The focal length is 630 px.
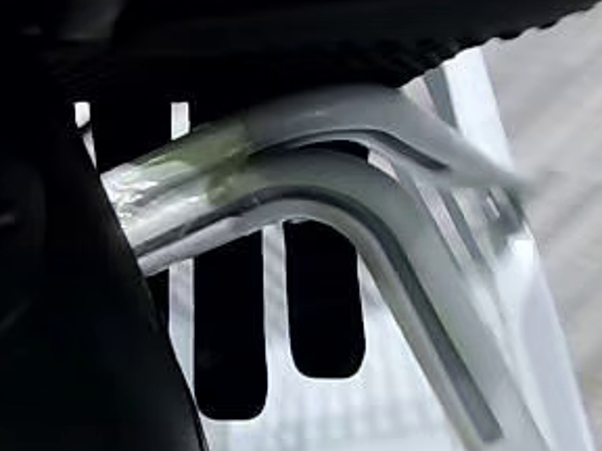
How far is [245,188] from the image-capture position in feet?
0.29

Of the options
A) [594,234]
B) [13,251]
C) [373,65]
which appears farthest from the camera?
[594,234]

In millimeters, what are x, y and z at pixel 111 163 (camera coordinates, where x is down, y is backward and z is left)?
(-10, -98, 30)

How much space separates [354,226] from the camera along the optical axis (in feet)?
0.30

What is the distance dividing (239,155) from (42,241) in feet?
0.12

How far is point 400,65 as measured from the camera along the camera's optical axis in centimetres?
8.1

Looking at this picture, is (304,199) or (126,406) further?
(304,199)

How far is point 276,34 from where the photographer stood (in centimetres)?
6.9

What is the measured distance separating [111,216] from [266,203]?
2.7 cm

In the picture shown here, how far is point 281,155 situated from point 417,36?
0.076 feet

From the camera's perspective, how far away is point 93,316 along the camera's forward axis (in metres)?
0.06

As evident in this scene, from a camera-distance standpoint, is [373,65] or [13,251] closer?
[13,251]

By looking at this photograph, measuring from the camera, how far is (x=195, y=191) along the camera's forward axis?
8.6cm

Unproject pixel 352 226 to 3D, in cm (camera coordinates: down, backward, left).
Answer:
(0.0, -9.1, -0.7)

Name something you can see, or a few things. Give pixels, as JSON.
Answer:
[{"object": "basket", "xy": [452, 335]}]

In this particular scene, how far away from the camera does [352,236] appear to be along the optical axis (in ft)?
0.30

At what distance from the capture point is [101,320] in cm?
6.3
